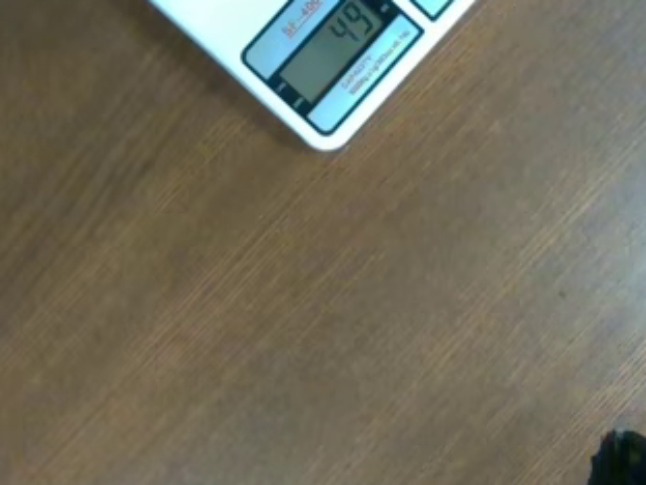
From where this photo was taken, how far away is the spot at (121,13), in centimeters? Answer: Approx. 32.6 centimeters
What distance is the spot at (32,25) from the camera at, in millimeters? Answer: Approx. 326 millimeters
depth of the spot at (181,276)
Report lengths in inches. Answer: Approx. 12.7 inches
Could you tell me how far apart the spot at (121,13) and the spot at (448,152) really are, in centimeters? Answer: Approx. 17.5 centimeters
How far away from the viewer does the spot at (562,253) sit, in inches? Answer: Approx. 12.8 inches
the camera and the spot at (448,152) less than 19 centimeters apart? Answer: No
